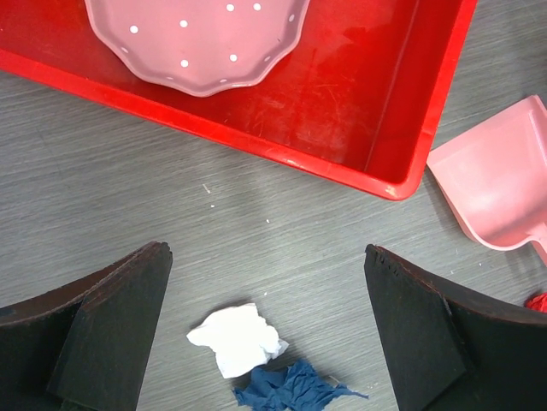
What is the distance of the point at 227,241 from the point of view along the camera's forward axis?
1.075 feet

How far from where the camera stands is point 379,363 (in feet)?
1.169

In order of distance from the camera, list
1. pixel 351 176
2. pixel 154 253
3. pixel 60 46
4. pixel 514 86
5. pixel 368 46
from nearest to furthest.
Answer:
1. pixel 154 253
2. pixel 351 176
3. pixel 60 46
4. pixel 368 46
5. pixel 514 86

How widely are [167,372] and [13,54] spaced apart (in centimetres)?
29.4

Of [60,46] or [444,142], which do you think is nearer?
[60,46]

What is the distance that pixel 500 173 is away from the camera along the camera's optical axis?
36.1 cm

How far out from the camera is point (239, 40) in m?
0.305

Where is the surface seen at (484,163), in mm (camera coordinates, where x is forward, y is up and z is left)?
(358, 47, -226)

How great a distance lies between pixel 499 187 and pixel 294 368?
0.948ft

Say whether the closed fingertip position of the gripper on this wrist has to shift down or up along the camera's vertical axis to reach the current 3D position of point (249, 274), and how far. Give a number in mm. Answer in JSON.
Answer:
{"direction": "down", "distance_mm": 48}

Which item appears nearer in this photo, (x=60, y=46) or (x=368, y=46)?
(x=60, y=46)

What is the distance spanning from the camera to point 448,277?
1.186 feet

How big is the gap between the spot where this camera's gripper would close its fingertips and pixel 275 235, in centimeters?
18.5

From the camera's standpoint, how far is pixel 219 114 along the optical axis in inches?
12.39

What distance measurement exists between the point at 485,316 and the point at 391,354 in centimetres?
5.7

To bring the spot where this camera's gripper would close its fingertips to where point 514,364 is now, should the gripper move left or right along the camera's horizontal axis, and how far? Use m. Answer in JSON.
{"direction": "right", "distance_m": 0.047}

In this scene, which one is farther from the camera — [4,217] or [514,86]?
[514,86]

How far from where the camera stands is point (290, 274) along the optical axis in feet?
1.108

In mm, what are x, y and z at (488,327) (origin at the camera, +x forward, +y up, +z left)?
(66, -24, -42)

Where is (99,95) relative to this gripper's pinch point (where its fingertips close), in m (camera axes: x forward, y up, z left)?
(0.087, 0.097, 0.121)

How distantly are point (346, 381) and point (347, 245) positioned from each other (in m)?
0.145

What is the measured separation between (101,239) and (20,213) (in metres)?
0.074

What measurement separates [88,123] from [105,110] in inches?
0.76

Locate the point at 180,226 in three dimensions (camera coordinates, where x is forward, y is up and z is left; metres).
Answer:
(0.321, -0.018, 0.089)

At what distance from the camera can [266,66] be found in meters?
0.300

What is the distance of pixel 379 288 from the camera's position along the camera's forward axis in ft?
0.419

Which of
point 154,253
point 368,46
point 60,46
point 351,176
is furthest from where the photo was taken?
point 368,46
